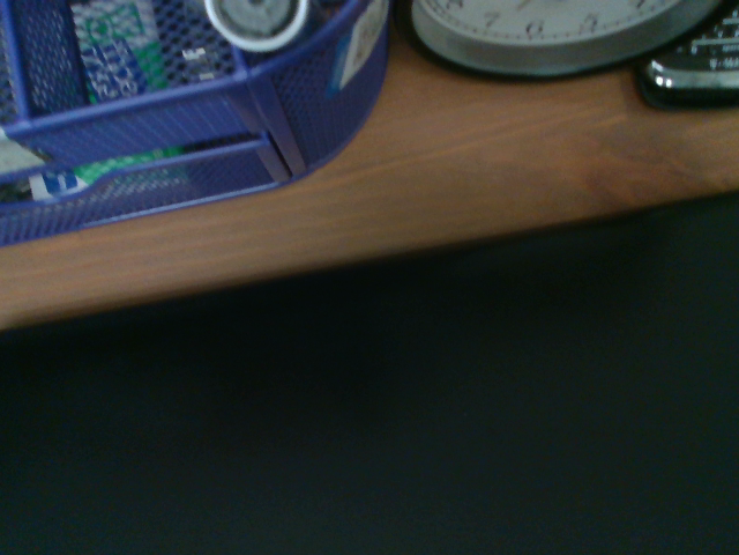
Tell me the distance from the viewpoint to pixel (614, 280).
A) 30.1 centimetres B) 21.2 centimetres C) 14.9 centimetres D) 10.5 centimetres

B) 21.2 centimetres

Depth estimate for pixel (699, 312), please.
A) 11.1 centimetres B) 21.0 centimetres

B) 21.0 centimetres

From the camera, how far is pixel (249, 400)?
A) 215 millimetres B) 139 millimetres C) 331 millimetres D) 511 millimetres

A) 215 millimetres

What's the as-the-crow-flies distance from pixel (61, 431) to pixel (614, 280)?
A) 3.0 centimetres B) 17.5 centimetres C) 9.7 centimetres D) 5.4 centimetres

B) 17.5 centimetres

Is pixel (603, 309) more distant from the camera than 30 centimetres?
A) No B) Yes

A) No

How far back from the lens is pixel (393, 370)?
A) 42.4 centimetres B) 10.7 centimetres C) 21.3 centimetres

C) 21.3 centimetres

